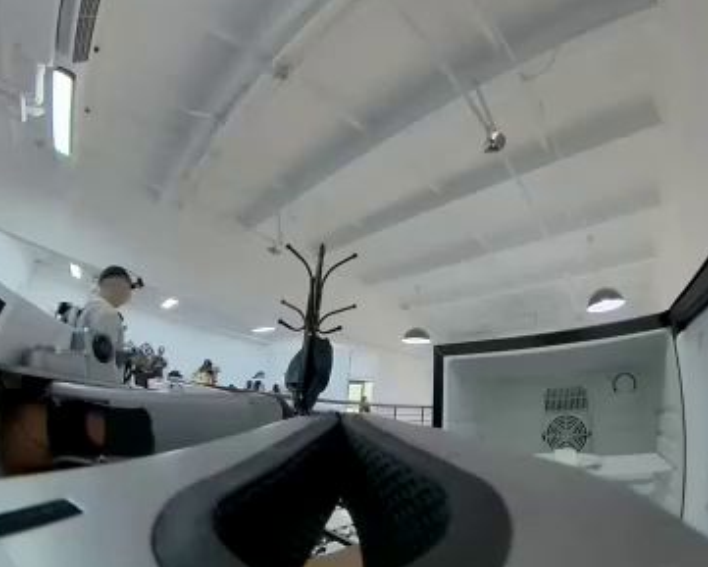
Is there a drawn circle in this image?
No.
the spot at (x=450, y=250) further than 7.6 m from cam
No.
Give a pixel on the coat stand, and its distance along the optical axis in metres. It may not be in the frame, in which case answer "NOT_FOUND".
(x=316, y=314), 1.69 m
